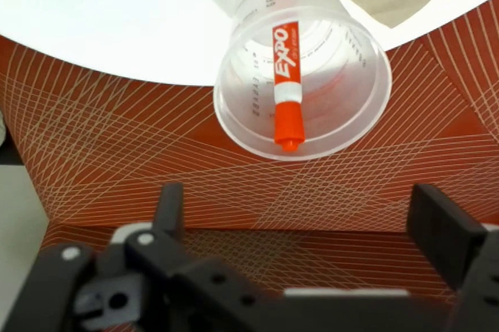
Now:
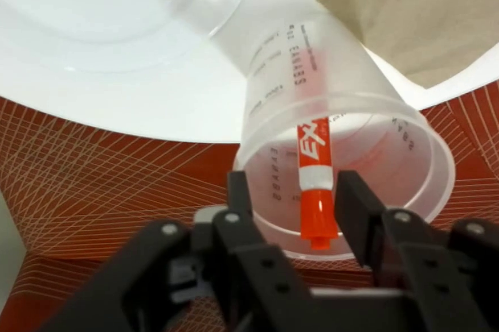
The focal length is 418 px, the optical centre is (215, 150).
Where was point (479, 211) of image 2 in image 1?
[475, 167]
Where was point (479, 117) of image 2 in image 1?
[470, 73]
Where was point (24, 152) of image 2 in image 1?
[45, 122]
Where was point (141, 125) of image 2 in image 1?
[150, 71]
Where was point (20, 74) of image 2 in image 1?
[46, 26]
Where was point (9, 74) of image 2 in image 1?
[37, 27]
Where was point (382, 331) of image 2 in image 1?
on the gripper
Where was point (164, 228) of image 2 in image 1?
on the gripper
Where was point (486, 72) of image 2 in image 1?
[449, 10]
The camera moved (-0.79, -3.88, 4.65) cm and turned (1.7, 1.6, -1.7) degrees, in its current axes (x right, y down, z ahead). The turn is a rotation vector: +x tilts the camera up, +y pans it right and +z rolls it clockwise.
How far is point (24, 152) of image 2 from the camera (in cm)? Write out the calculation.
In image 1: (45, 122)
Lens distortion: small
Corrected for the turn = (45, 122) rotated by (-1.7, -1.6, 1.7) degrees = (32, 129)
Disparity in y = 129 - 152 = -23 px
Pixels from centre = 129 - 150 = -21 px
Depth = (focal length * move down - pixels from centre * move ahead) / disparity = (418 * (-3.88) - (-21) * 4.65) / (-23) = (-1621.84 - (-97.65)) / (-23) = -1524.19 / (-23) = 66.3 cm
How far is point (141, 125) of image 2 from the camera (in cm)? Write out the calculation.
In image 1: (150, 71)
Lens distortion: small
Corrected for the turn = (150, 71) rotated by (-1.7, -1.6, 1.7) degrees = (141, 81)
Disparity in y = 81 - 125 = -44 px
Pixels from centre = 81 - 150 = -69 px
Depth = (focal length * move down - pixels from centre * move ahead) / disparity = (418 * (-3.88) - (-69) * 4.65) / (-44) = (-1621.84 - (-320.85)) / (-44) = -1300.99 / (-44) = 29.6 cm
